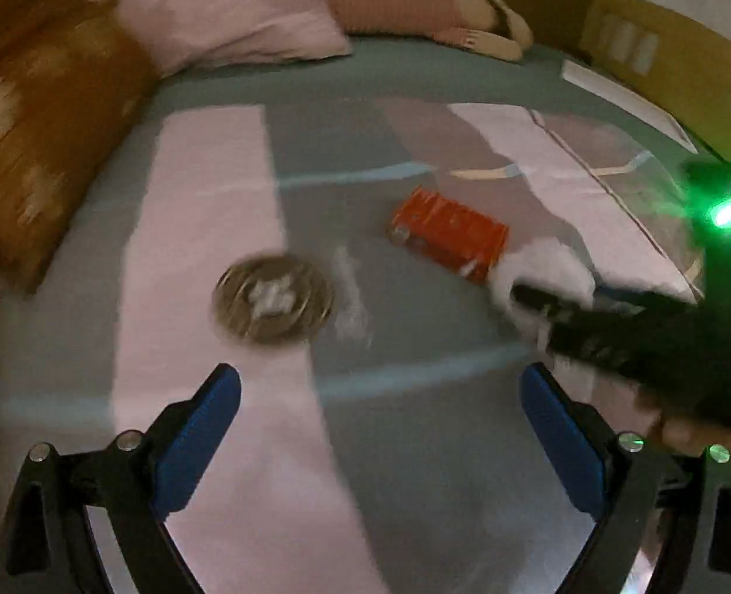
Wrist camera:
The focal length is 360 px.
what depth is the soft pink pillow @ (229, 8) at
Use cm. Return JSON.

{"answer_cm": 47.5}

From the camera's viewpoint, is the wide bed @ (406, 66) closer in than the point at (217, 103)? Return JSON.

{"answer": false}

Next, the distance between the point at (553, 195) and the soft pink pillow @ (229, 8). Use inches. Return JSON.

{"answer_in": 25.3}

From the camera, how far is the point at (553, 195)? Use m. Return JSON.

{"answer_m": 0.362}

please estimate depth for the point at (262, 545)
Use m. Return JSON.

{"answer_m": 0.146}

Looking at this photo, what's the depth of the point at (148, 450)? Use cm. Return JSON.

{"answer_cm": 7.2}

